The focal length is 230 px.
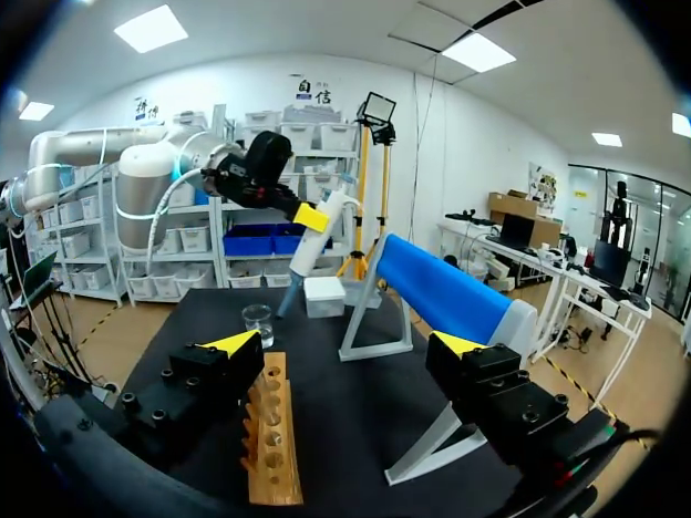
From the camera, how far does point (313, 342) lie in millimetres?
516

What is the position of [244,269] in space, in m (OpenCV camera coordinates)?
(-0.968, 0.104, 2.090)

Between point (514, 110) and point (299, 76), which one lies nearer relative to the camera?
point (299, 76)

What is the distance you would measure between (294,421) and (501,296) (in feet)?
1.124

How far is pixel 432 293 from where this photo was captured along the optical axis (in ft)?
0.810

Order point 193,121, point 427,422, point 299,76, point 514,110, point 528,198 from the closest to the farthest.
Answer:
point 427,422 → point 193,121 → point 299,76 → point 514,110 → point 528,198

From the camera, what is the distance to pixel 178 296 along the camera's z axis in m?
1.759

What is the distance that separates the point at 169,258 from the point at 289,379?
6.418ft

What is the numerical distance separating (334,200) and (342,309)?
40.2 cm

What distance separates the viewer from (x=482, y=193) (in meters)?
2.795

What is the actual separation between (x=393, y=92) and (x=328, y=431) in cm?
290.4

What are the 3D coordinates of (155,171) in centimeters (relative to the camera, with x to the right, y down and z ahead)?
(-27.3, -12.4, 23.4)

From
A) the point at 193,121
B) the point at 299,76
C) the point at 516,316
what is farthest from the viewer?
the point at 299,76

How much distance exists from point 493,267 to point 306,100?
2.906m

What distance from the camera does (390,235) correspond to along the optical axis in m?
0.384

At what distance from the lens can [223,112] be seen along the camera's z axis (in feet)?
4.639

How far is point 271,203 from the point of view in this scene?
285 millimetres

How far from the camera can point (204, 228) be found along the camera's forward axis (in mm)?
1722

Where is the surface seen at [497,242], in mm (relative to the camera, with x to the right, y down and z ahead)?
(1289, -128, 1676)

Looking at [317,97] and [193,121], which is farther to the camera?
[317,97]

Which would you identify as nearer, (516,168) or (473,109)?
(473,109)

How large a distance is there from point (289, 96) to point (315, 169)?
3.443 ft

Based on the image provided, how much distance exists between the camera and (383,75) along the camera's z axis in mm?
2046
